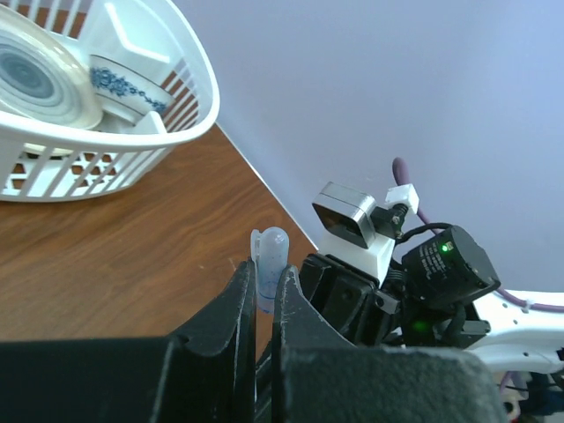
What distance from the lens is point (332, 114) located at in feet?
2.288

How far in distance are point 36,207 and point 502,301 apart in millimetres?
534

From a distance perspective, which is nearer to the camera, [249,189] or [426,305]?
[426,305]

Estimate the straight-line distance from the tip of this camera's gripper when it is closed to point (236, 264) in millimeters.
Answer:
432

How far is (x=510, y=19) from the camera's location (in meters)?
0.523

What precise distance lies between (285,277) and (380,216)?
0.126 metres

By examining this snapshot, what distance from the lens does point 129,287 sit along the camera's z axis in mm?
423

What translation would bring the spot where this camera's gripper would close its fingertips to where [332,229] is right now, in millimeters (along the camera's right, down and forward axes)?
(43, -13, 116)

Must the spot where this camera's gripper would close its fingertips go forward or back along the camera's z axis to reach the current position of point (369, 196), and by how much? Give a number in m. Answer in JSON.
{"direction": "forward", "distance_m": 0.086}

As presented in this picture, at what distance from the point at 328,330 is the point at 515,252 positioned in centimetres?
71.8

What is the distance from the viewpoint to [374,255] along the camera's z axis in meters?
0.248

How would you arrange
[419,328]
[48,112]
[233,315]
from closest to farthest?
[233,315] → [419,328] → [48,112]

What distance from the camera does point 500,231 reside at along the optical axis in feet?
2.126

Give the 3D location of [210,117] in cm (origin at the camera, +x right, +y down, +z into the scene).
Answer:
(-10.0, -12.5, 44.2)

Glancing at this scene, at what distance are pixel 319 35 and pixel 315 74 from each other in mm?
70

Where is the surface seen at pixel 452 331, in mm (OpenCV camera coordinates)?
(153, 109, 317)

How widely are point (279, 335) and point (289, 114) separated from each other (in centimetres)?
70.4

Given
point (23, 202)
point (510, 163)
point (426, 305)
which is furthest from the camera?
point (510, 163)

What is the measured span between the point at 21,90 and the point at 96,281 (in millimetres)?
243

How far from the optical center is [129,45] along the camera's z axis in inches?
19.67

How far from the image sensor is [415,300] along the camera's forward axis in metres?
0.302

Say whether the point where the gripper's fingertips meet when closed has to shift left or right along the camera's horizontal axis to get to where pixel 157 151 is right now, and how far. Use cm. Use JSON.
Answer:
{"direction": "left", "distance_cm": 15.0}

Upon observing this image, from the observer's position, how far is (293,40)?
26.62 inches

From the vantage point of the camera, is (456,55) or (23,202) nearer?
(23,202)

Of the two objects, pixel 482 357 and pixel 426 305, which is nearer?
pixel 426 305

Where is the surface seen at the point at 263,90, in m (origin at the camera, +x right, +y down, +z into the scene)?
(-0.053, -0.268, 0.741)

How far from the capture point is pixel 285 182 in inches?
31.34
